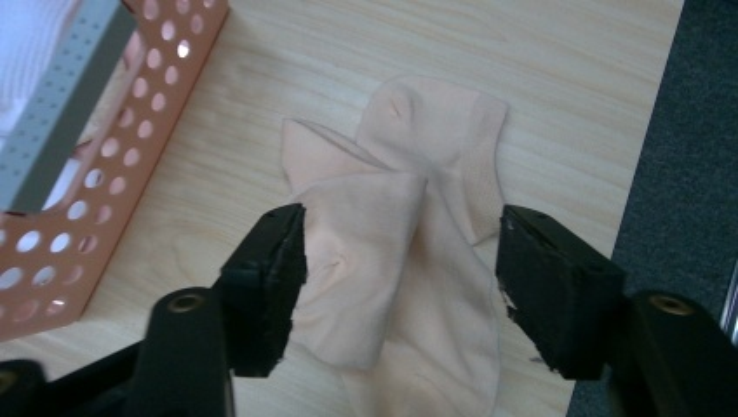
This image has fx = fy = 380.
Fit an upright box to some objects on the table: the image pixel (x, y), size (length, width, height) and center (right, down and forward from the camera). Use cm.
1. beige sock: [361, 216]; [12.0, 6.5, 2.6]; [-0.7, 1.2, 18.3] cm

